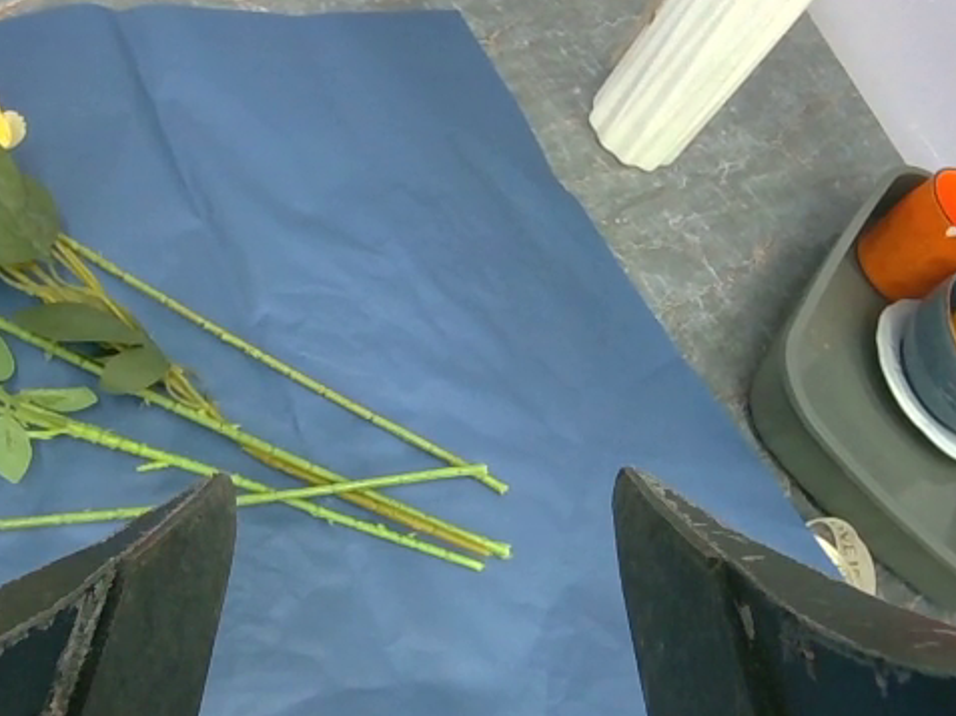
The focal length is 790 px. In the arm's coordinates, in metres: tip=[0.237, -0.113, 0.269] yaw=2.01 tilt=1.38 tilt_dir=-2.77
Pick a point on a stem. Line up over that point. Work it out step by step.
Stem: pixel (85, 251)
Going straight down, the gripper lands at: (244, 680)
Gap right in the image ≈ -0.111 m
Gap up in the image ≈ 0.210 m
Image right, in the arm's axes = (cos(yaw), sin(yaw)) = (cos(2.01), sin(2.01)) = (-0.425, 0.905)
Image up, in the arm's axes = (-sin(yaw), cos(yaw)) = (-0.905, -0.425)
Move = gap right × image right + gap up × image up = -0.111 × (-0.425, 0.905) + 0.210 × (-0.905, -0.425) = (-0.143, -0.190) m
Goal = tip + move = (0.237, -0.113) + (-0.143, -0.190) = (0.094, -0.303) m
Length of the move = √((-0.143)² + (-0.190)²) = 0.238 m
Already lined up (within 0.02 m)? 0.238 ≥ 0.02, so no
